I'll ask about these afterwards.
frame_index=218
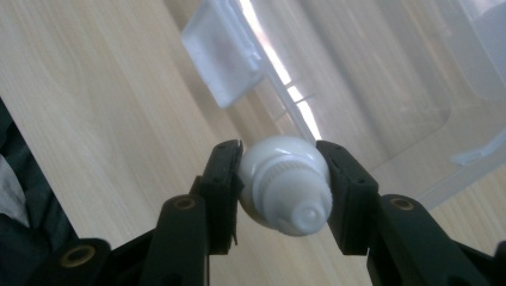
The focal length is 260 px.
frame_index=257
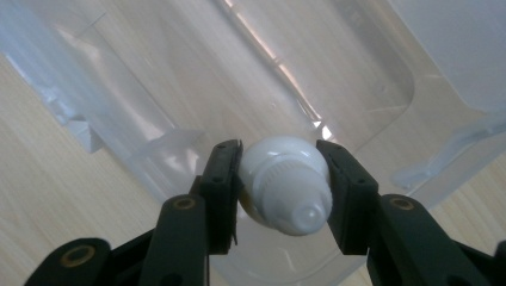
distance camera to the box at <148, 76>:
20.6 cm
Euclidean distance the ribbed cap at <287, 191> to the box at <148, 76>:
17.6 cm
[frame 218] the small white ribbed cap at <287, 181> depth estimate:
7.3 cm
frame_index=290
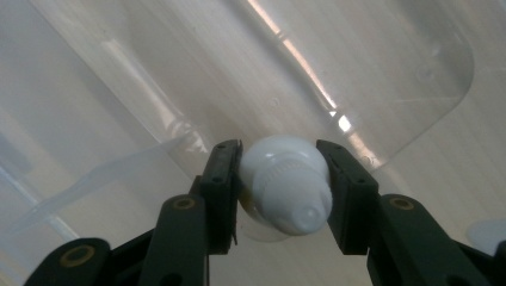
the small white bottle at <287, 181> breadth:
2.8 cm
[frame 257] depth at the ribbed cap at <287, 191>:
7.1 cm
